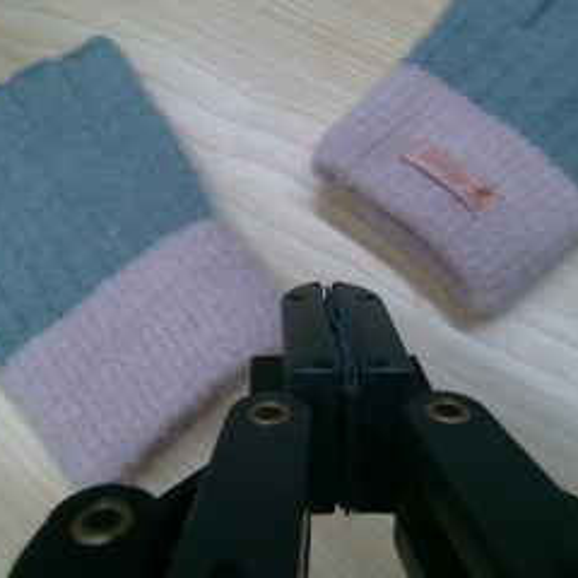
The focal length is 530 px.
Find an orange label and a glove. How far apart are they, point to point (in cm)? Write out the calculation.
Orange label: at (427, 157), depth ≈ 16.9 cm
Glove: at (97, 290), depth ≈ 17.4 cm
Offset across the image ≈ 11.6 cm
Depth offset = 17.4 - 16.9 = 0.5 cm
Straight-line distance = √(offset across the image² + depth offset²) = √(11.6² + 0.5²) = 11.6 cm
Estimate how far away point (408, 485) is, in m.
0.073
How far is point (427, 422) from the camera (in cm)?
6.7
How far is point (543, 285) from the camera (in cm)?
17.0
